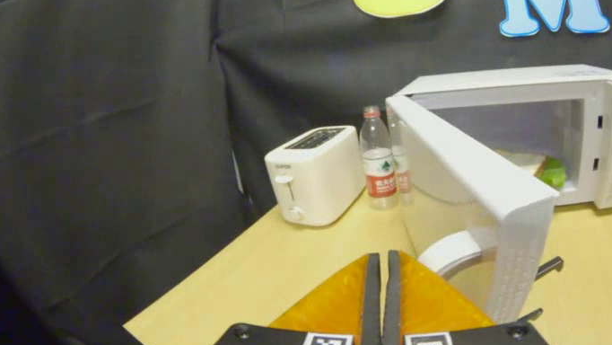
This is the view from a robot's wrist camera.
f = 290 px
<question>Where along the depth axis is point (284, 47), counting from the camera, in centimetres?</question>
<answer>Depth: 83.8 centimetres.</answer>
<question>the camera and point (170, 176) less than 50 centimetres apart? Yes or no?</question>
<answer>no</answer>
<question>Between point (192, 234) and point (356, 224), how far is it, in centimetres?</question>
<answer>approx 57.2 centimetres</answer>
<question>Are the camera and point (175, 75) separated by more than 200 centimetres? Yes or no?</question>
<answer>no</answer>
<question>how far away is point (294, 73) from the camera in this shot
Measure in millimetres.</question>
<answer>Depth: 862 millimetres.</answer>
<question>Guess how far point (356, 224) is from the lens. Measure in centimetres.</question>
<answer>The depth is 58.4 centimetres.</answer>
